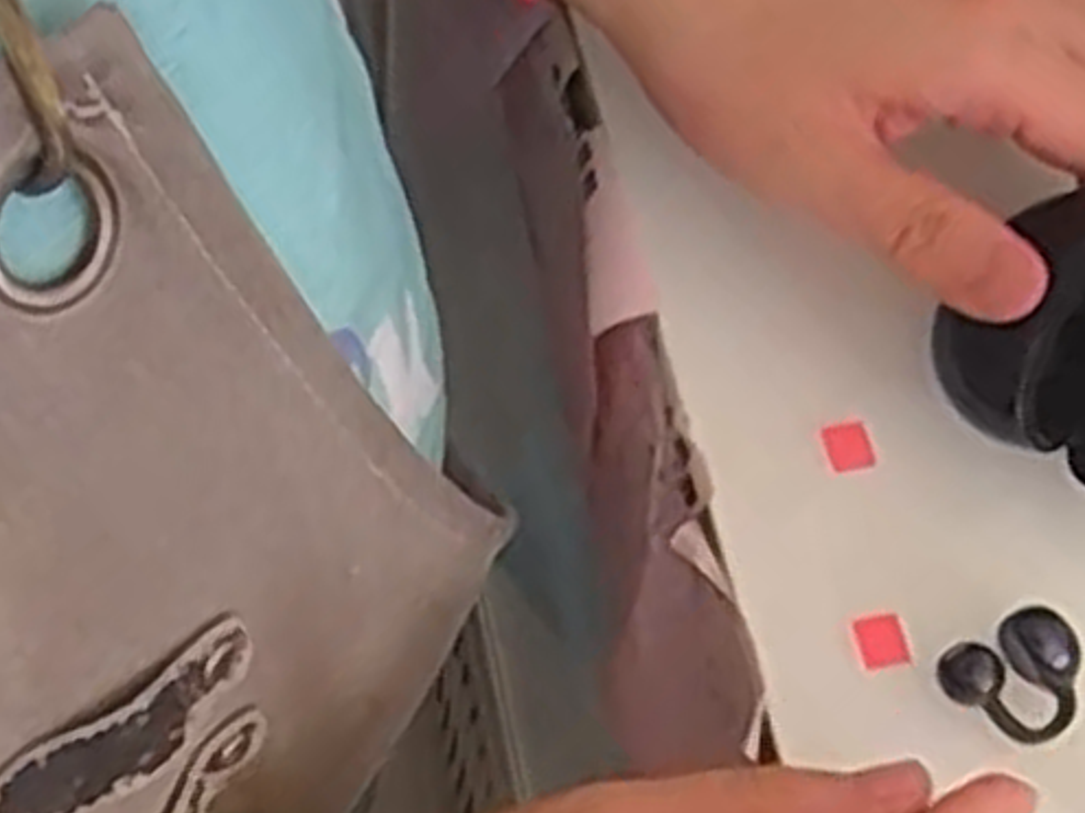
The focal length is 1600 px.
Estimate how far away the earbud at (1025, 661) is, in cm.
32.7
